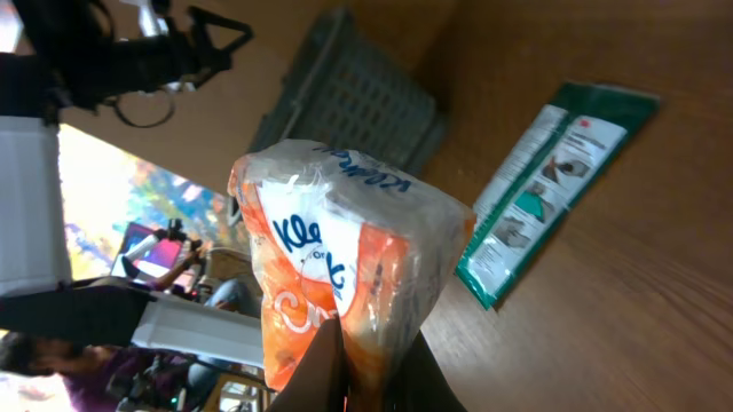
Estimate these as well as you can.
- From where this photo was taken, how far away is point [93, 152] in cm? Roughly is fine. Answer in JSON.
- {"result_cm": 230}
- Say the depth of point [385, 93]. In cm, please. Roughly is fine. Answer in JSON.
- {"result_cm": 65}
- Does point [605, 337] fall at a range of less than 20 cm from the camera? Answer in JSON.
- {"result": false}
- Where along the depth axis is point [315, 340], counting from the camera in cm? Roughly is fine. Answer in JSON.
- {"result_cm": 8}
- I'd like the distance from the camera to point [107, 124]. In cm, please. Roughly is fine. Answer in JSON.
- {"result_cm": 86}
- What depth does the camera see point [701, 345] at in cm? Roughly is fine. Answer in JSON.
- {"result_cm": 29}
